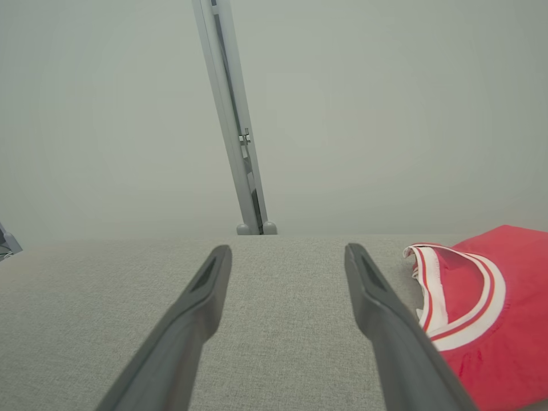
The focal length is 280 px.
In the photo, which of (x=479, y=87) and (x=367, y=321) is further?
(x=479, y=87)

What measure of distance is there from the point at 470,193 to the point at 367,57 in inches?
14.89

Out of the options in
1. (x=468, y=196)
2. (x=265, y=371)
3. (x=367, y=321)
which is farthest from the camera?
(x=468, y=196)

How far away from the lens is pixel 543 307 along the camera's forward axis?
20.4 centimetres

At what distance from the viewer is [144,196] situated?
831 millimetres

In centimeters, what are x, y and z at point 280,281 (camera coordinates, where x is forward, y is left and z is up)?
(34.9, -0.8, -9.4)

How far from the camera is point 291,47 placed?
22.52 inches

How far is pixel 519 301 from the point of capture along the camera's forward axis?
0.709ft

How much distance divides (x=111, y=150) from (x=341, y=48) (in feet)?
2.111

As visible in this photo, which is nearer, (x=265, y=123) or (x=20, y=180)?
(x=265, y=123)

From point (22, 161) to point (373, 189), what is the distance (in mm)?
1040

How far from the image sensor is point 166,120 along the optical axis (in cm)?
70.3

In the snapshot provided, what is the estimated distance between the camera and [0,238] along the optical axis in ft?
3.619

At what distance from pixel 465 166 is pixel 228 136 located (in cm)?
54.2

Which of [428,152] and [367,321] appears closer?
[367,321]

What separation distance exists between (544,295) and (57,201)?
1164 millimetres

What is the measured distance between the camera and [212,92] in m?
0.646

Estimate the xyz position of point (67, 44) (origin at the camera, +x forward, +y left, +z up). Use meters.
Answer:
(0.661, 0.487, 0.379)

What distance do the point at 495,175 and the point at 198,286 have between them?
0.715 metres

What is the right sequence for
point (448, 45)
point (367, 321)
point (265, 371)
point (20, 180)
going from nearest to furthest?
point (367, 321)
point (265, 371)
point (448, 45)
point (20, 180)

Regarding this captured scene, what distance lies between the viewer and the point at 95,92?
0.709 m

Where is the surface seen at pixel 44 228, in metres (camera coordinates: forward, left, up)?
(1.001, 0.808, -0.080)

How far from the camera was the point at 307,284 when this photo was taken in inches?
13.19
